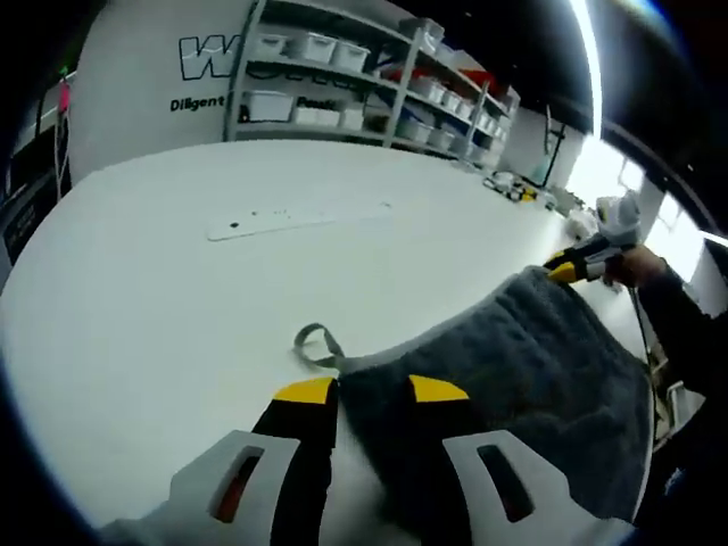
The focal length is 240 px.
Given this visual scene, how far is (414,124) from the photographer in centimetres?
246.9

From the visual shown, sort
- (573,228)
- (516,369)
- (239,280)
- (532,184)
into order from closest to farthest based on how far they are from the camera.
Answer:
1. (516,369)
2. (239,280)
3. (573,228)
4. (532,184)

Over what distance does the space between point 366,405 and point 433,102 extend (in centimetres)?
294.3

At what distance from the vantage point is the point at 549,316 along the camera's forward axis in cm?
18.8

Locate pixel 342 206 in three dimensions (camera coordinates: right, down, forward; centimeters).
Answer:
(-3.5, -9.1, 32.7)

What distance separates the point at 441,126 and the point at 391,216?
151.12 inches

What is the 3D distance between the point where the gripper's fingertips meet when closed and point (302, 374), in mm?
37

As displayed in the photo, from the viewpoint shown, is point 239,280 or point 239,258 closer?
point 239,280

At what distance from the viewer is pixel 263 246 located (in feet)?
0.702

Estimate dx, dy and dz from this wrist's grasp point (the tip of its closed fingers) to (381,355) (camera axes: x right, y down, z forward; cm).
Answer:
(1.1, 0.0, 1.5)

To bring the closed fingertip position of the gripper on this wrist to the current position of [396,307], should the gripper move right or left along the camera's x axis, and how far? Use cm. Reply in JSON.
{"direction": "right", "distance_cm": 2.5}

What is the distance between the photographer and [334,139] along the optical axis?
2439 mm

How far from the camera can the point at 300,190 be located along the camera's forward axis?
0.344 metres

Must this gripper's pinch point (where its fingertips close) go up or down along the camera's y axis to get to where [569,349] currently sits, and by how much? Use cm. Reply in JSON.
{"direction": "down", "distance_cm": 2.5}

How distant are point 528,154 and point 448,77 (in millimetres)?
3148

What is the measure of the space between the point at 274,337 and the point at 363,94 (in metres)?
3.008

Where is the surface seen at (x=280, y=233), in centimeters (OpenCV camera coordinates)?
(-9.2, -4.0, 23.8)

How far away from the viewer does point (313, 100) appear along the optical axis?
79.95 inches

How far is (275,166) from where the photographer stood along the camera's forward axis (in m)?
0.430

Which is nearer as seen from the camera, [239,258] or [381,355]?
[381,355]

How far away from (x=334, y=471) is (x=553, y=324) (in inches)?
8.87

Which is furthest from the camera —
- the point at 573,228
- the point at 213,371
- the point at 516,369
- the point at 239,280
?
the point at 573,228

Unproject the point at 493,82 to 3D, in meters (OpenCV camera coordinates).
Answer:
(2.373, -3.599, 3.054)

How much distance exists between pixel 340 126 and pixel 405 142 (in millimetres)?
750

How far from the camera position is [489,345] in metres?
0.158

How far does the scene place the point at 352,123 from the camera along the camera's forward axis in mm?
2129

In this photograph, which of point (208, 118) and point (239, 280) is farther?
point (208, 118)
